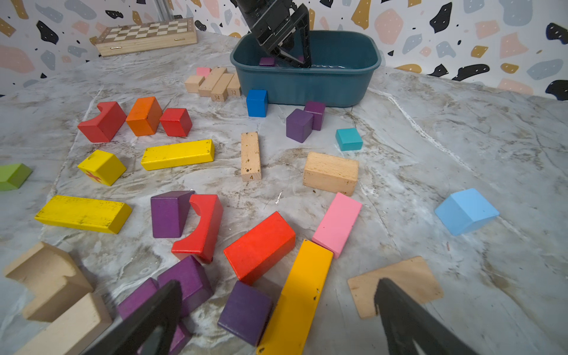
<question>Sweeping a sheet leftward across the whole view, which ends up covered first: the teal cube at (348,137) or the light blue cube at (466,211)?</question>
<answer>the light blue cube</answer>
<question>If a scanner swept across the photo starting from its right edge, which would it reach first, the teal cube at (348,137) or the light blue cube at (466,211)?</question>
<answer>the light blue cube</answer>
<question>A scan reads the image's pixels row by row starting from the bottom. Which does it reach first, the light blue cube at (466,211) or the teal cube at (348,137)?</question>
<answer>the light blue cube</answer>
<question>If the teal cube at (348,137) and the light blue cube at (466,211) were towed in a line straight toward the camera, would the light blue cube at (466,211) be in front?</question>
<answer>yes</answer>
